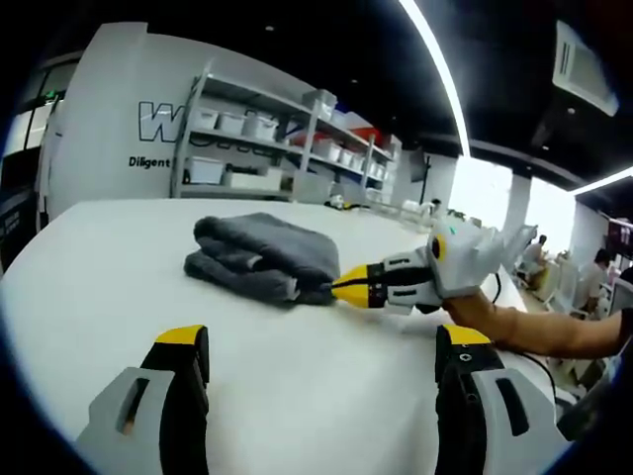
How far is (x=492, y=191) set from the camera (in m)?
4.12

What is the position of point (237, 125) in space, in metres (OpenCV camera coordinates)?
(-0.882, -1.190, 1.887)

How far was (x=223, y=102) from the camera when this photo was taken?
201.4 cm

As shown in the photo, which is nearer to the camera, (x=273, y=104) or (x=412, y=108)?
(x=273, y=104)

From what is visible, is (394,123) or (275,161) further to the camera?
(394,123)

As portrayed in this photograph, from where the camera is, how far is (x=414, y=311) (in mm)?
272

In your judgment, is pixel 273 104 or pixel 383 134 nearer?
pixel 273 104

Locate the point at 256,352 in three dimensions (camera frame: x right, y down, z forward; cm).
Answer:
(-5.5, 10.0, 15.6)

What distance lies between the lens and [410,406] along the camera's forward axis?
116 mm

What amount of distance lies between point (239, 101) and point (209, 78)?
808 millimetres

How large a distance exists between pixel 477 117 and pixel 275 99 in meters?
3.86

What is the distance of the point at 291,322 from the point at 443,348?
160mm

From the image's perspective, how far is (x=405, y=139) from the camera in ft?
16.81

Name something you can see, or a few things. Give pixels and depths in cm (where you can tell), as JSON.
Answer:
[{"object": "dark grey towel", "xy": [262, 255], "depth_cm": 25.0}, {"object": "white lettered wall", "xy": [119, 119]}, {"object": "cable", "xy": [546, 370]}, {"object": "white table", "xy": [119, 297]}]

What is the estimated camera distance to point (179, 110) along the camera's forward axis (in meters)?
1.66

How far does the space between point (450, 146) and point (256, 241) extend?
638.5 centimetres

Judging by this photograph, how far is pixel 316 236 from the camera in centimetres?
37.4

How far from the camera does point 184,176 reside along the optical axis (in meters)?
1.82
